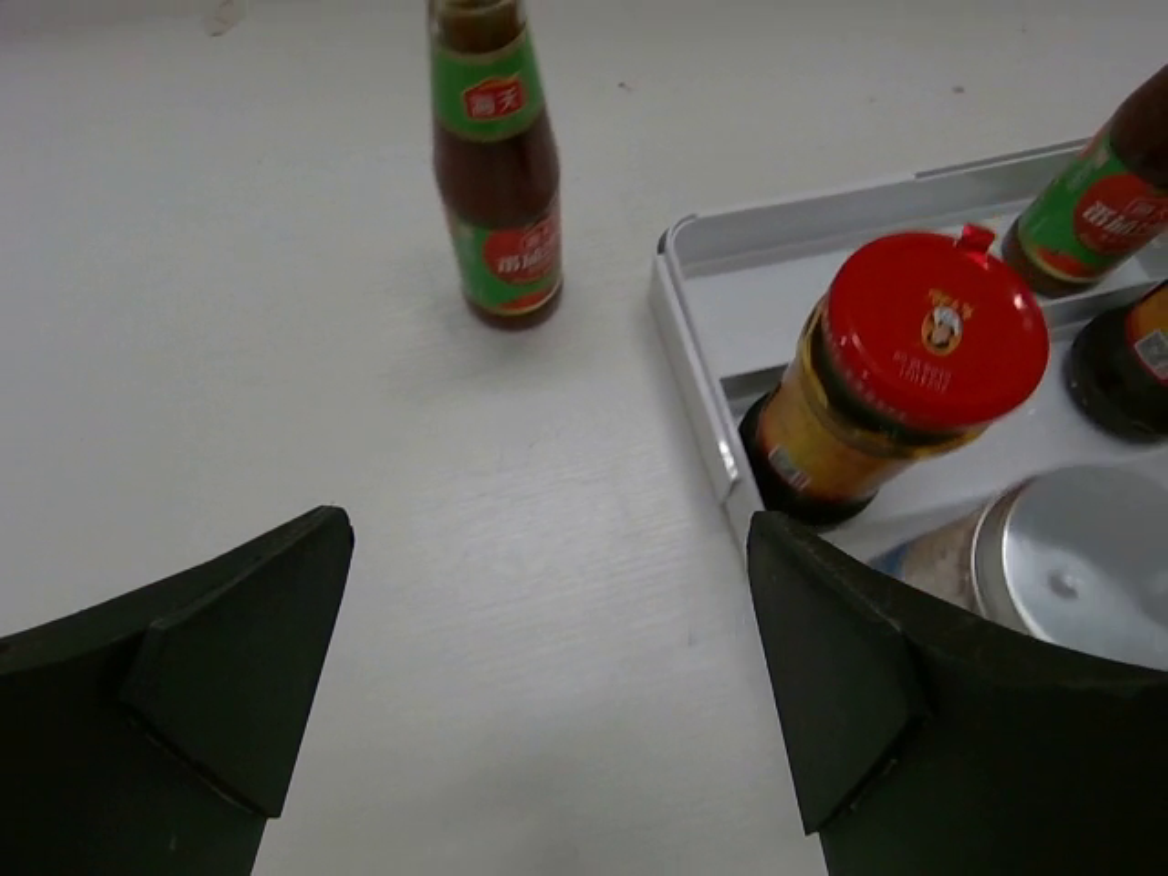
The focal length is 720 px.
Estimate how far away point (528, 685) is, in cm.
30.9
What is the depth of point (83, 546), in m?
0.330
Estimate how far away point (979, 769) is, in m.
0.063
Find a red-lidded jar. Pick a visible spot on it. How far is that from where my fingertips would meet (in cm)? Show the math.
Where the fingertips would meet: pixel (544, 525), depth: about 14.9 cm
Red-lidded jar: pixel (926, 342), depth: about 20.7 cm
Ahead = object depth - fingertip depth = 20.7 - 14.9 = 5.8 cm
Right of the fingertips: about 10.9 cm
Down from the fingertips: about -4.7 cm
Straight-line distance = sqrt(ahead^2 + right^2 + down^2) = sqrt(5.8^2 + 10.9^2 + (-4.7)^2) = 13.2 cm
